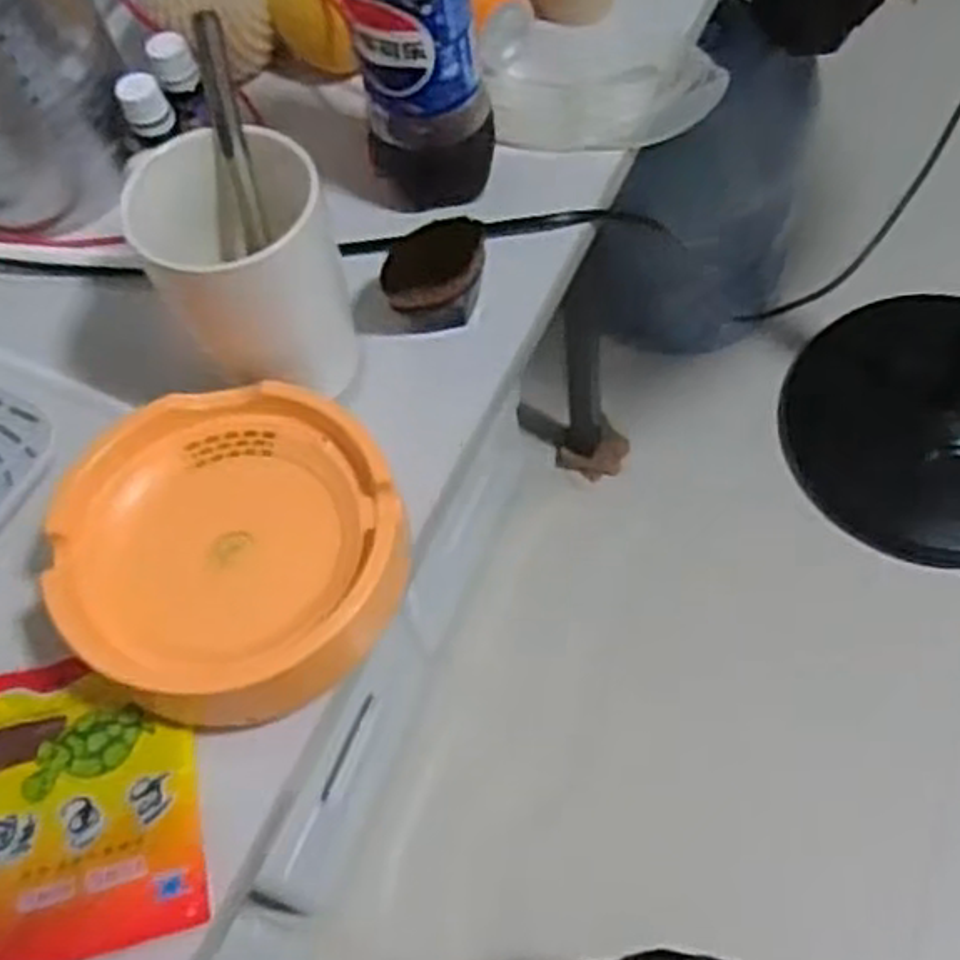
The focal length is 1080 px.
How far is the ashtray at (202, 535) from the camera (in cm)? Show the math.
Edges: (44, 556), (411, 556)
Real size: about 15.4 cm
Size in pixels = 411 - 44 = 367 px
Distance = focal length * real size / size in pixels = 1080 * 15.4 / 367 = 45.3 cm
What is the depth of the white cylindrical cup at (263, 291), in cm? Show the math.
Edges: (245, 126), (245, 383)
Real size: about 11.4 cm
Size in pixels = 383 - 126 = 257 px
Distance = focal length * real size / size in pixels = 1080 * 11.4 / 257 = 47.9 cm
